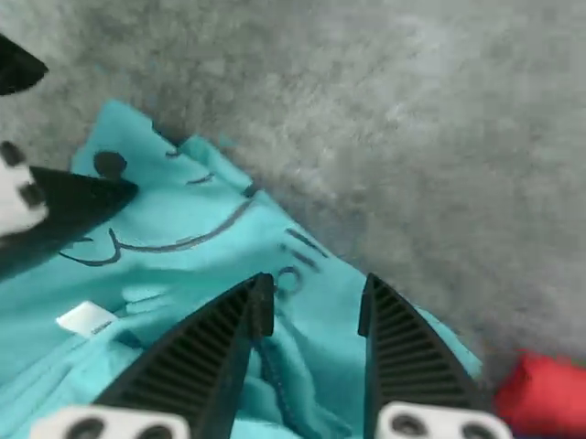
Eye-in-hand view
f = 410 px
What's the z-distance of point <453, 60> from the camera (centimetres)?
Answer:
16.7 centimetres from the camera.
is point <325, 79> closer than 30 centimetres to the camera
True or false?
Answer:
True
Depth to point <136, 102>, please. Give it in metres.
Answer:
I'd estimate 0.162 metres.
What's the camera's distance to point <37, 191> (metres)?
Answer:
I'd estimate 0.089 metres.
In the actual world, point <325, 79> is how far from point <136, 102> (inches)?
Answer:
I get 2.9 inches.
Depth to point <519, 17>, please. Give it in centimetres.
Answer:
Approximately 16.6 centimetres.
